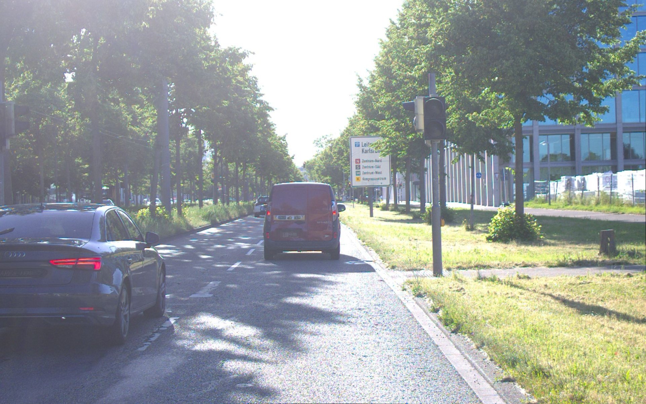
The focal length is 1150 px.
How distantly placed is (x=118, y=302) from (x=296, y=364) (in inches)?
66.7

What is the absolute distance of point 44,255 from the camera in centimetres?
1008

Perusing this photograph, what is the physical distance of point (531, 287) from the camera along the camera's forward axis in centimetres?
1750

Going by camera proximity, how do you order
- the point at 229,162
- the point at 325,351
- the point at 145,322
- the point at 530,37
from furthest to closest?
1. the point at 229,162
2. the point at 530,37
3. the point at 145,322
4. the point at 325,351

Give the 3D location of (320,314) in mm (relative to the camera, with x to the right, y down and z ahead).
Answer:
(-2, 1482, 14747)

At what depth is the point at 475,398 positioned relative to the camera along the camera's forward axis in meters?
8.73

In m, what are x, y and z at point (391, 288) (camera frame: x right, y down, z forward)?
(1.18, 1.48, 19.11)

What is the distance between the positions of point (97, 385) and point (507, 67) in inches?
873

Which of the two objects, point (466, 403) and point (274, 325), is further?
point (274, 325)

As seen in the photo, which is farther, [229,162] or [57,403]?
[229,162]

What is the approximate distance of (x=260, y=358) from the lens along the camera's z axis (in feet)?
35.8

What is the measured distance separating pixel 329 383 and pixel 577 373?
1.99 meters

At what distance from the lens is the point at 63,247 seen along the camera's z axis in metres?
10.2

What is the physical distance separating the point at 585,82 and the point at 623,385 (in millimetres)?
24055

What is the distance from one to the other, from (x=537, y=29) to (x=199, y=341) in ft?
66.1

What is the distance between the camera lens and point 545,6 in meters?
30.3

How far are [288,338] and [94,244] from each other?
280cm

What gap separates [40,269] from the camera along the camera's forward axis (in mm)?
9925

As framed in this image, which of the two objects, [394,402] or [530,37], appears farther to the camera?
[530,37]

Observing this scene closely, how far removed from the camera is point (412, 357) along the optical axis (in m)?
11.0

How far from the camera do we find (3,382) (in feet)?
30.9

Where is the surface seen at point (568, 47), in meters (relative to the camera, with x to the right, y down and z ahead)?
(6.70, -4.04, 31.26)

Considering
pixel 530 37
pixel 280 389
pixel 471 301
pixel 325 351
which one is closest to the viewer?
pixel 280 389
